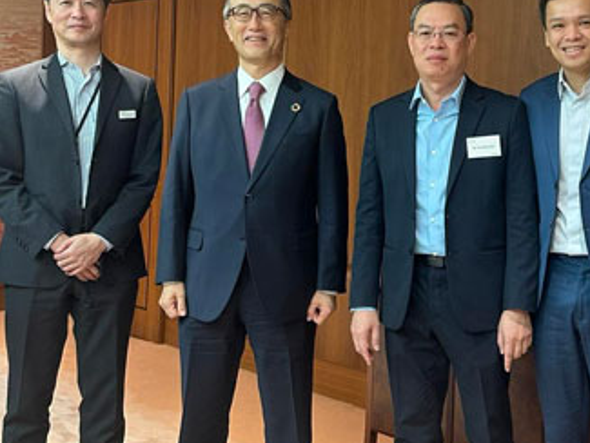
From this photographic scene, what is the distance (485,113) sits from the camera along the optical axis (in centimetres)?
280

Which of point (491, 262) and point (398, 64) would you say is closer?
point (491, 262)

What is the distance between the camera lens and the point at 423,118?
2.89 meters

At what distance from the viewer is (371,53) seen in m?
5.32

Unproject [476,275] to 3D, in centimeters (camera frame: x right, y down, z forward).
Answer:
(52, 15, 275)

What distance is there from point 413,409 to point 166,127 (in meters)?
4.38

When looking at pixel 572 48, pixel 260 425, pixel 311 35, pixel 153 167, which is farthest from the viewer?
pixel 311 35

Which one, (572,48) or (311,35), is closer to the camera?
(572,48)

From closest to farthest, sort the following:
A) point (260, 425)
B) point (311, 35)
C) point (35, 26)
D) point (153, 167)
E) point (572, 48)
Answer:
point (572, 48) → point (153, 167) → point (260, 425) → point (311, 35) → point (35, 26)

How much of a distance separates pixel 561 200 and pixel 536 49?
1.84 metres

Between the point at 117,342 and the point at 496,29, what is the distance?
249 centimetres

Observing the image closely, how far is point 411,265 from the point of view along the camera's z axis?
2827mm

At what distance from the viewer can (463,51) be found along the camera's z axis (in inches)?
111

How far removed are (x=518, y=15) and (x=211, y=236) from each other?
2.26 metres

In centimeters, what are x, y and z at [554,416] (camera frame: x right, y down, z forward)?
(78, 59, 286)

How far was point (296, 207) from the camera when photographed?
9.84ft

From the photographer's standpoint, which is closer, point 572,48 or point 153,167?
point 572,48

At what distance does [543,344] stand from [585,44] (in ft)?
2.91

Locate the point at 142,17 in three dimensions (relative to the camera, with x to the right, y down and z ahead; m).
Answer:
(-1.11, -1.50, 7.20)

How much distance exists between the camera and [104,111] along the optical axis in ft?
10.2

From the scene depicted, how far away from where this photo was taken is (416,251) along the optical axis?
9.39 feet

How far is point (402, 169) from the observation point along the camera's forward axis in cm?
286

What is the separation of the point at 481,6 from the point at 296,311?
233 centimetres
